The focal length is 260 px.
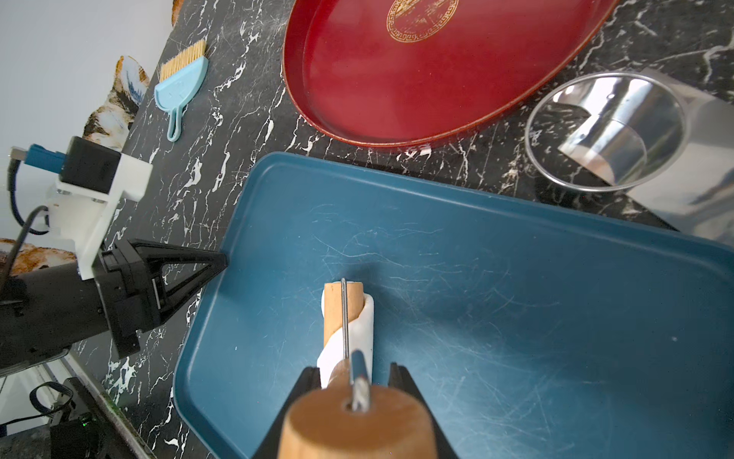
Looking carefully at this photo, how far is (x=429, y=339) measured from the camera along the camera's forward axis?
185mm

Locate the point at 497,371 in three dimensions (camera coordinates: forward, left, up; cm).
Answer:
(16.4, -9.1, -8.3)

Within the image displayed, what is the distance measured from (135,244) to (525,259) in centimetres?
32.3

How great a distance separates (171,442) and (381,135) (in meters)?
0.359

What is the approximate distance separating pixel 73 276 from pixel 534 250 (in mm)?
343

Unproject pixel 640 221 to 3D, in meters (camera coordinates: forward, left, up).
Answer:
(0.156, -0.173, 0.006)

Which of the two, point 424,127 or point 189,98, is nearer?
point 424,127

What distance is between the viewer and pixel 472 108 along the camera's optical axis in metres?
0.210

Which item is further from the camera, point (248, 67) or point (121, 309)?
point (248, 67)

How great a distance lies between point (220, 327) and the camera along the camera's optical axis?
10.61 inches

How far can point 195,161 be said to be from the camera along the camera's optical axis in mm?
353

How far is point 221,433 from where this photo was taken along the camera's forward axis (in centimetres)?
24.0

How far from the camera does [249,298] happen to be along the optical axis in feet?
0.856

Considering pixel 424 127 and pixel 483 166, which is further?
pixel 424 127

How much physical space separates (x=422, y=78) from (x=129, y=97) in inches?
23.58

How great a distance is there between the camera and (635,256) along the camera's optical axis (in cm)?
15.1

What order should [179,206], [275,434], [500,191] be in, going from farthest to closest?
1. [179,206]
2. [500,191]
3. [275,434]

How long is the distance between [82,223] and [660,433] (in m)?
0.387

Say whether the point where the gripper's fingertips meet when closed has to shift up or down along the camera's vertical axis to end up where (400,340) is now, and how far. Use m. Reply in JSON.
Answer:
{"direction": "down", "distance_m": 0.025}

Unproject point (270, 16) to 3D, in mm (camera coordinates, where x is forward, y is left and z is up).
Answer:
(353, 117, 277)

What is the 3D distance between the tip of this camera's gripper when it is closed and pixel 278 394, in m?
0.167

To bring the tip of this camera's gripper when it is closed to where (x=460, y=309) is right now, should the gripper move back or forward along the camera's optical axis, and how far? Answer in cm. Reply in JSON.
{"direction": "forward", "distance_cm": 8.6}

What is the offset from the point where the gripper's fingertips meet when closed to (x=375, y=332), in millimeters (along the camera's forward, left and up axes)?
(106, -15, -23)

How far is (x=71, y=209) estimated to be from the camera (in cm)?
19.4

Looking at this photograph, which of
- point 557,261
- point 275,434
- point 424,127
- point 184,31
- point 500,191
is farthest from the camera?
point 184,31

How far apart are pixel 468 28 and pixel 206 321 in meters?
0.373

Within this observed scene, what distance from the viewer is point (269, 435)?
6.4 cm
